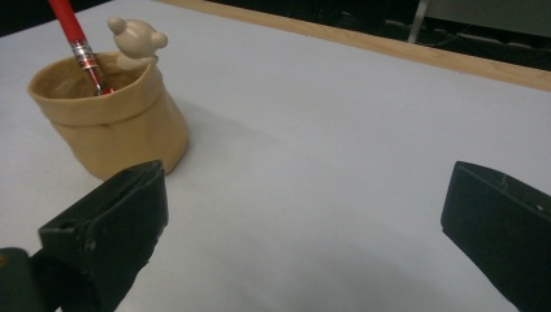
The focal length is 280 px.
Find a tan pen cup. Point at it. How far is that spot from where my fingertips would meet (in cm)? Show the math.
Where the fingertips would meet: pixel (297, 172), depth ≈ 11.2 cm
Tan pen cup: pixel (121, 128), depth ≈ 18.0 cm
Forward = object depth - fingertip depth = 18.0 - 11.2 = 6.8 cm
Right of the fingertips ≈ -10.7 cm
Down from the fingertips ≈ -2.4 cm
Distance = √(forward² + right² + down²) = √(6.8² + (-10.7)² + (-2.4)²) = 12.9 cm
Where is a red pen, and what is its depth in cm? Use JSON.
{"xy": [89, 65], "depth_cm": 19.6}
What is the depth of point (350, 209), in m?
0.197
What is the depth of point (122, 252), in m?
0.065
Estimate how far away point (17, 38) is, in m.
0.424
